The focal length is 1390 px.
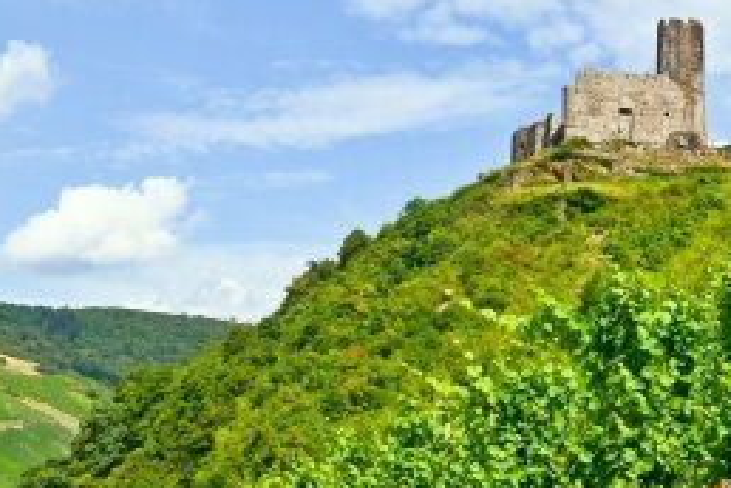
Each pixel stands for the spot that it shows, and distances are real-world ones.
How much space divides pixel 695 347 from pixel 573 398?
2.49 metres

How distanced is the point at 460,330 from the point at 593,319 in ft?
160

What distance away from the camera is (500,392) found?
82.8 ft

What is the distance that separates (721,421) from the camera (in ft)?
60.3

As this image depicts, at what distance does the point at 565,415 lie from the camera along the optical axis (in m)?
24.0

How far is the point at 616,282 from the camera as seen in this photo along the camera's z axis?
21588 mm

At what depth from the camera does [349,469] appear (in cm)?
3301

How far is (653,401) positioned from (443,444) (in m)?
8.56

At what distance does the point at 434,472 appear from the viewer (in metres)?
28.3

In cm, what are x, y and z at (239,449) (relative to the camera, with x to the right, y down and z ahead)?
(-694, 1133, 7695)

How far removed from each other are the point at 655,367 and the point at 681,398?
1433 mm

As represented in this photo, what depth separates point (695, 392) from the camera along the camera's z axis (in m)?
22.2

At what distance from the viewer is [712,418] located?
19.9 m

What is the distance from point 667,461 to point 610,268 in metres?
3.20

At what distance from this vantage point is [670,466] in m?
20.5

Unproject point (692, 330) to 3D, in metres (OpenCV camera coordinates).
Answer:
(5.38, 1.42, 22.78)

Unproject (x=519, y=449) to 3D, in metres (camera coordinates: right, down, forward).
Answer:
(2.62, 3.48, 23.56)

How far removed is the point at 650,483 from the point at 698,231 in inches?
2309
